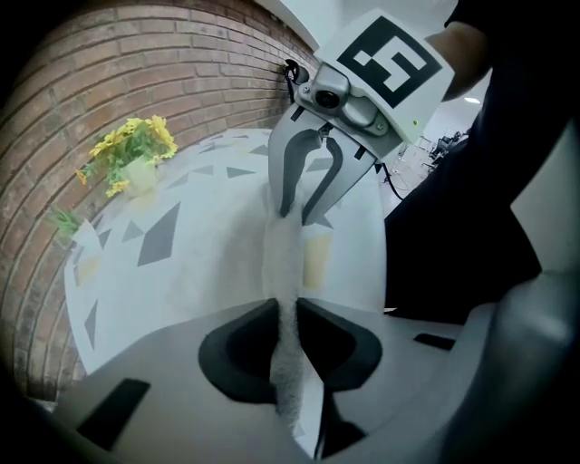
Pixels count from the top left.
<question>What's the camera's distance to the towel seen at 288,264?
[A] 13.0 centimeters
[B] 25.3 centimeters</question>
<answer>A</answer>
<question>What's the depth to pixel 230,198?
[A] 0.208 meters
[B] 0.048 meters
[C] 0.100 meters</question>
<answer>A</answer>
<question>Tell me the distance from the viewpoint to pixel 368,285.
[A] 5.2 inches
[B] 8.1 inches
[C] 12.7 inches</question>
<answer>A</answer>
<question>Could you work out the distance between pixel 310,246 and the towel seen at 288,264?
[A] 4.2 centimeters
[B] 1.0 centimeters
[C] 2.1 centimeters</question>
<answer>A</answer>
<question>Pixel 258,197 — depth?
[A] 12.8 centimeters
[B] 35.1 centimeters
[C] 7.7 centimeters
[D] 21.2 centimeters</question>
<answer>D</answer>
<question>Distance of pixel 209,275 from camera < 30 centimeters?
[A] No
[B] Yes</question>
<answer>B</answer>
